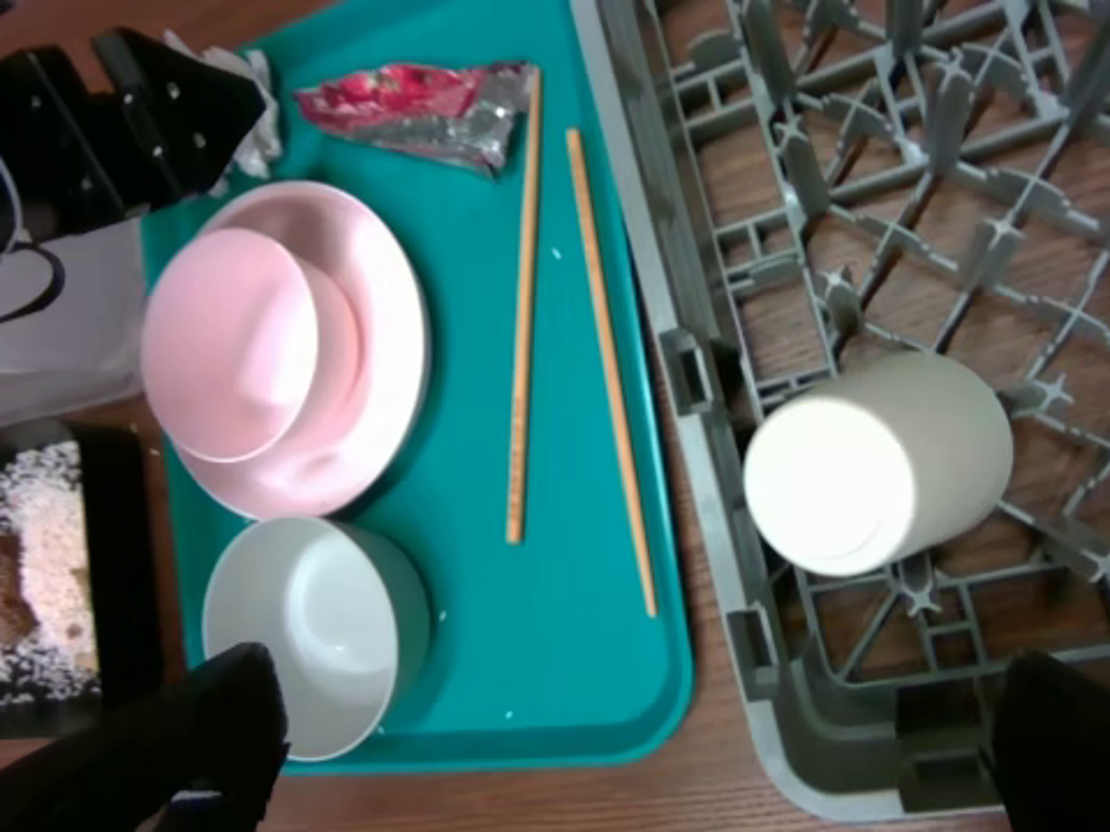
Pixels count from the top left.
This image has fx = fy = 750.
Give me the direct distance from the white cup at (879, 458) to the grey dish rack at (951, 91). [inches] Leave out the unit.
5

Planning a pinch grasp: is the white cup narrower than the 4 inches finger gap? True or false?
true

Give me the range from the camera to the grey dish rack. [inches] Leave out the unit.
9

